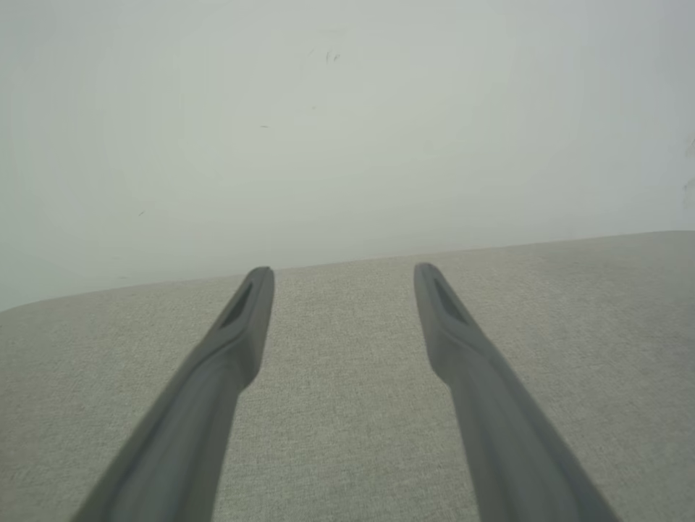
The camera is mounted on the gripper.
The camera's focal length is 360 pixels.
By my estimate, pixel 106,214 is 557 mm from the camera.
In the real scene, pixel 43,35 and pixel 40,143 are separated by 142 mm, point to point.
Pixel 106,214 and pixel 226,200 are 185 mm apart.
